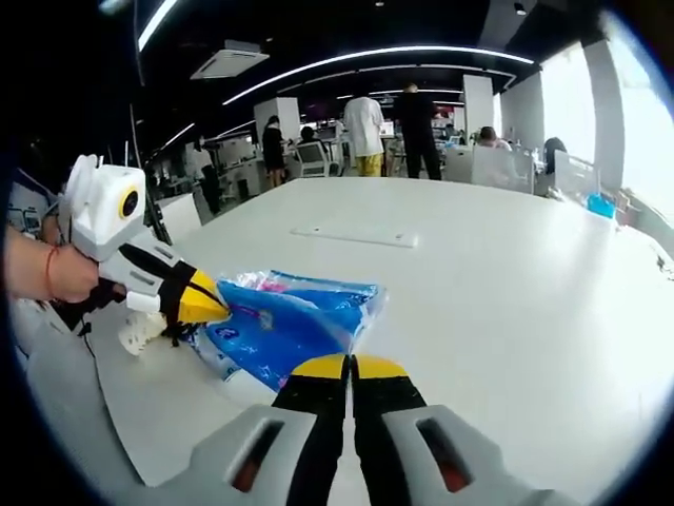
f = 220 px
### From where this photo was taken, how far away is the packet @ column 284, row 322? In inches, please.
6.2 in

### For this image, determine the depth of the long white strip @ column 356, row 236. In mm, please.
484 mm

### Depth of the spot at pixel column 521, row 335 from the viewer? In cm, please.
20.9 cm

